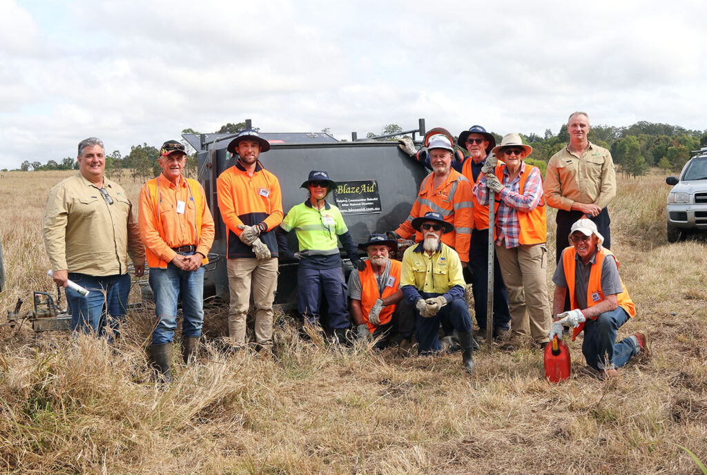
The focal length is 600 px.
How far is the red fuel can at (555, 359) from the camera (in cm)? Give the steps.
Edge pixels: (556, 335), (557, 382)
Real size ~ 39.1 cm
Size in pixels = sqrt((557 - 556)**2 + (382 - 335)**2) = 47 px
Depth = focal length * real size / size in pixels = 600 * 39.1 / 47 = 499.1 cm
